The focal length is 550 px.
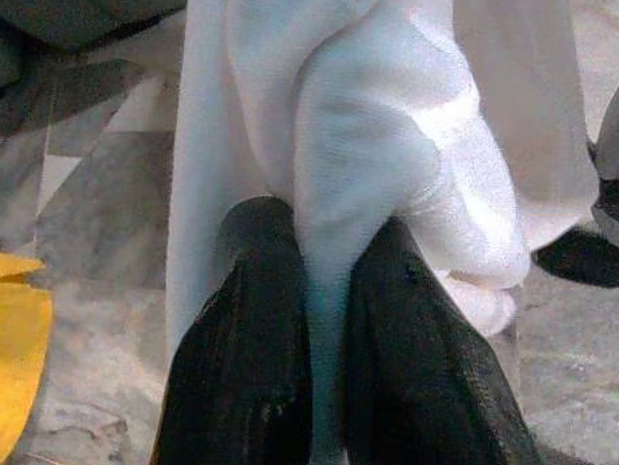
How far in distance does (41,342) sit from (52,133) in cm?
48.8

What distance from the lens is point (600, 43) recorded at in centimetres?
81.4

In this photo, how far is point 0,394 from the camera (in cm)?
78.5

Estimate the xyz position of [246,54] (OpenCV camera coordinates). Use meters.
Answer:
(-0.009, -0.027, 0.080)

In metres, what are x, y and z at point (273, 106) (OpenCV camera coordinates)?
(-0.005, -0.019, 0.082)

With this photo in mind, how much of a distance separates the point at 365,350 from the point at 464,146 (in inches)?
1.77

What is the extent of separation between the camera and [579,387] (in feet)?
2.27

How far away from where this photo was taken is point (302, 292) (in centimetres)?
6.7

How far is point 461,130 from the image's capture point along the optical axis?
0.09m

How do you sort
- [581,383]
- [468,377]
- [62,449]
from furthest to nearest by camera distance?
[62,449]
[581,383]
[468,377]

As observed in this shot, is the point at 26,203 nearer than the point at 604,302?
No

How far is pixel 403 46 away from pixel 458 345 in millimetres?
42

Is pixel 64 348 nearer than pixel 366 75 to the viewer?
No

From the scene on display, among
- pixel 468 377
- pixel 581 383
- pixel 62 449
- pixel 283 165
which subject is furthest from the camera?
pixel 62 449

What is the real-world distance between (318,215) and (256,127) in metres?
0.02

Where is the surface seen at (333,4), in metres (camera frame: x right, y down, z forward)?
(0.003, -0.032, 0.076)

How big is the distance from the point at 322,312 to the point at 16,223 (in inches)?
45.03

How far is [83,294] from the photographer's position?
96.0 centimetres

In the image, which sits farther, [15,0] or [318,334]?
[15,0]

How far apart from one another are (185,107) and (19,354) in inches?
32.75

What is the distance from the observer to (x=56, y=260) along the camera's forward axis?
3.281 ft

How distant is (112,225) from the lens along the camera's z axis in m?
0.98

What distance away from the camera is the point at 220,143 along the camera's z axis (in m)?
0.10
